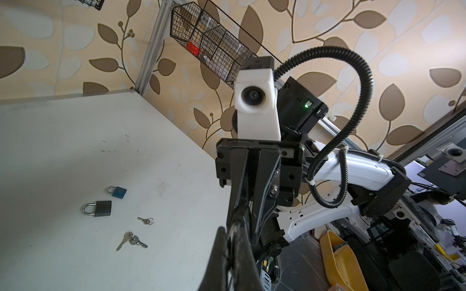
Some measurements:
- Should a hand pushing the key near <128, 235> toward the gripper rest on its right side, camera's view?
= no
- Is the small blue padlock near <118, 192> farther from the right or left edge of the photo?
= right
